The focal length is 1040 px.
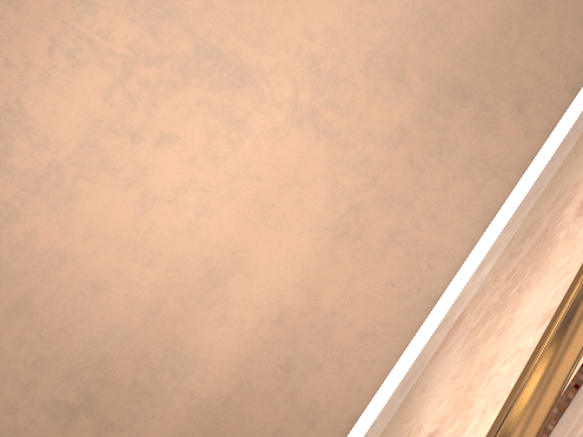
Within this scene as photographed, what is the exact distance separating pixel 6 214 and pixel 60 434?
127 cm

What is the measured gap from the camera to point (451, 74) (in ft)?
21.4

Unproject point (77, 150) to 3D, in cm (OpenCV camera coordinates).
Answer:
(-122, -38, 610)

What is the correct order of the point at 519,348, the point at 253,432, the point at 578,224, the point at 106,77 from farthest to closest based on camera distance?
the point at 106,77
the point at 253,432
the point at 578,224
the point at 519,348

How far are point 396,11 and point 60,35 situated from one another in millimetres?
1985

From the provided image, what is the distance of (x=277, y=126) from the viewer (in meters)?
6.29

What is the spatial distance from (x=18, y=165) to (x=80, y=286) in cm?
77

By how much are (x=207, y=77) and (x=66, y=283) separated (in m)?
1.46

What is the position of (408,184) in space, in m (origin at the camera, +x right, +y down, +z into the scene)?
(0.69, -0.19, 6.31)

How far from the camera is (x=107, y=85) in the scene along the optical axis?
6.22 m

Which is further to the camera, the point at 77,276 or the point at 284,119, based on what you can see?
the point at 284,119

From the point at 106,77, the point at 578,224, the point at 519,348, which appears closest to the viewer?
the point at 519,348

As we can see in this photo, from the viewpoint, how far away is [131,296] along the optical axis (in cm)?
593

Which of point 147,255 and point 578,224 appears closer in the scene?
point 578,224

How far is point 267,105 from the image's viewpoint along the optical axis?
20.7ft

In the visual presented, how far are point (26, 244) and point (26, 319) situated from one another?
429 mm

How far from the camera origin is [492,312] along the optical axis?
4.85 m

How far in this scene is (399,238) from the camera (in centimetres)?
622

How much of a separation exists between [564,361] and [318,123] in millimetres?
3790

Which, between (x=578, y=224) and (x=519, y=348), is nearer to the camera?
(x=519, y=348)

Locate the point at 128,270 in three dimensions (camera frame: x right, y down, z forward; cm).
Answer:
(-93, 30, 597)

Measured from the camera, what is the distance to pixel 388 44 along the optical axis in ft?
21.4

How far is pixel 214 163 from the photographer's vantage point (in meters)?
6.19
